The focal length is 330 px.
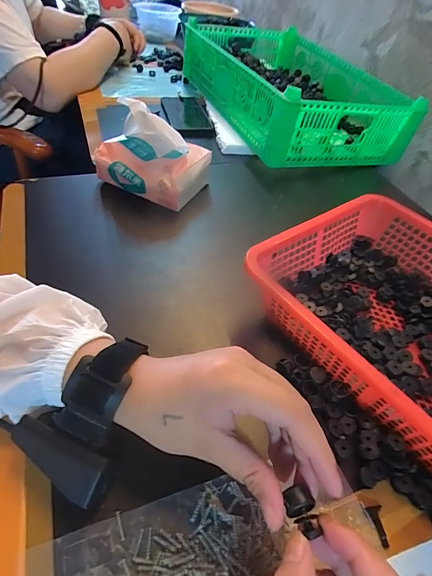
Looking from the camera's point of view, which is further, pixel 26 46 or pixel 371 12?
pixel 371 12

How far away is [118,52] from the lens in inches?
28.34

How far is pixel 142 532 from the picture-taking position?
213 millimetres

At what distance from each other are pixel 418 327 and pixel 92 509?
1.092ft

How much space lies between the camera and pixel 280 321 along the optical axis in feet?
1.032

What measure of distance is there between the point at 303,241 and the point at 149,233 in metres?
0.192

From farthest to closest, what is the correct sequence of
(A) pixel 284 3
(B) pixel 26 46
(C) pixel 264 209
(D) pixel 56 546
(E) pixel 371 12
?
(A) pixel 284 3
(E) pixel 371 12
(B) pixel 26 46
(C) pixel 264 209
(D) pixel 56 546

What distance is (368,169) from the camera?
604 millimetres

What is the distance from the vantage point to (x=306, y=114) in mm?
486

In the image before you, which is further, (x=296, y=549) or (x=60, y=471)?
(x=60, y=471)

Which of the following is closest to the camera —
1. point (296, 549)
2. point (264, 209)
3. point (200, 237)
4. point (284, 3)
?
point (296, 549)

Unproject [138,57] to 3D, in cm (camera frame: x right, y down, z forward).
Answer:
(-21.1, -62.2, 88.2)

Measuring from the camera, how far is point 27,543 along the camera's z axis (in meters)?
0.204

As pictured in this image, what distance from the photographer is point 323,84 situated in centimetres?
74.6

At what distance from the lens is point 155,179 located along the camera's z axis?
0.430 m

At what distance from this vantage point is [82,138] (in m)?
0.874

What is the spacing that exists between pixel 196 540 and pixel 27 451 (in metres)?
0.123

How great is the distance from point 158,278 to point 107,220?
0.407ft

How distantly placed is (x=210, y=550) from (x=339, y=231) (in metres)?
0.318

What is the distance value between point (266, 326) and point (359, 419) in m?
0.115

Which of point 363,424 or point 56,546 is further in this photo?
point 363,424

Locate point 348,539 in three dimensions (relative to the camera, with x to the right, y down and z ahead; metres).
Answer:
(0.064, 0.122, 0.162)

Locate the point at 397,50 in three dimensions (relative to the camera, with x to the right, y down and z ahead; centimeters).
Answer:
(35.3, -46.2, 64.0)
